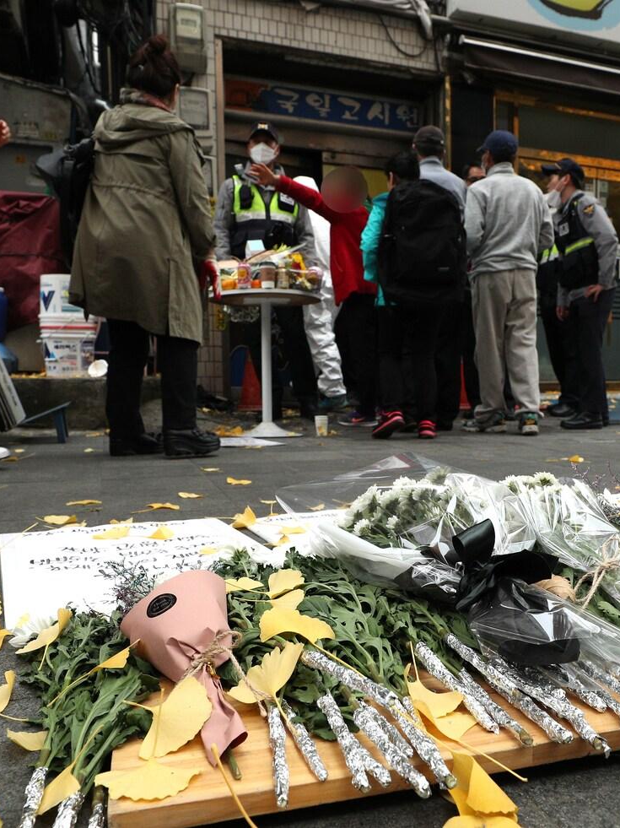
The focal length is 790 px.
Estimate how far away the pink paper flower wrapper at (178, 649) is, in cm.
115.6
